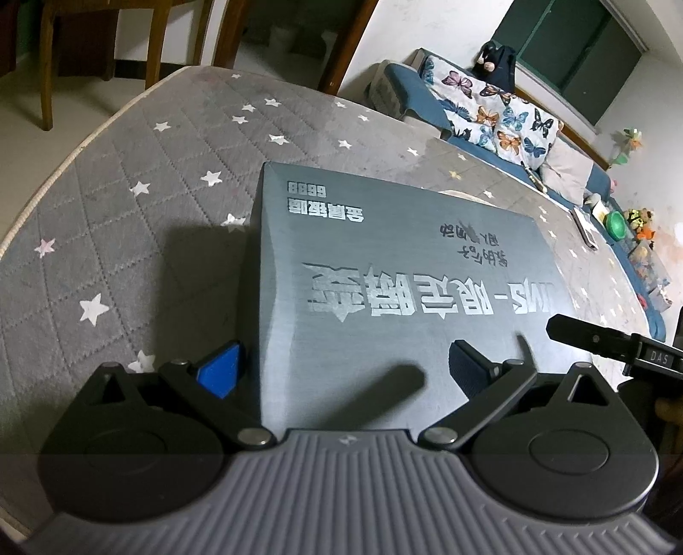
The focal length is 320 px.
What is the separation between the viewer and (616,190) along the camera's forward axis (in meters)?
2.348

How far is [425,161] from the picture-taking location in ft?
1.683

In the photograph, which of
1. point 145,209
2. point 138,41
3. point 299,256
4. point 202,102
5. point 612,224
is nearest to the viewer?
point 299,256

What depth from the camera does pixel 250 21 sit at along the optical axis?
241.5cm

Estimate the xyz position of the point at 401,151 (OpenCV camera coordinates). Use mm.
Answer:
(90, -193, 503)

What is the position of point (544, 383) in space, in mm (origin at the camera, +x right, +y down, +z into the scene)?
(63, 37, 83)

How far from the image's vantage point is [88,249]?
20.1 centimetres

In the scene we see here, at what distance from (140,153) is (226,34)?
192.8cm

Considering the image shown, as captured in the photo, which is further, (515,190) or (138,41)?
(138,41)

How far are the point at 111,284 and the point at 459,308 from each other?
251mm

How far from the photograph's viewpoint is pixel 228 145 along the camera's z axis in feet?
1.138

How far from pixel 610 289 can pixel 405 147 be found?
575 millimetres

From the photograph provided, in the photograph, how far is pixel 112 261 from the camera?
206mm

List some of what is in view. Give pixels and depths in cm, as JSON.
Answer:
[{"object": "grey box", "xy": [384, 273], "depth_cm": 18.5}]

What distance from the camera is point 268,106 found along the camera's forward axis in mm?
445

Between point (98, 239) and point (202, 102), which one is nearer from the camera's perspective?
point (98, 239)

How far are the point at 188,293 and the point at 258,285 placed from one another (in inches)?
3.80

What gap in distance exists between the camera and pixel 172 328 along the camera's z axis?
0.649ft
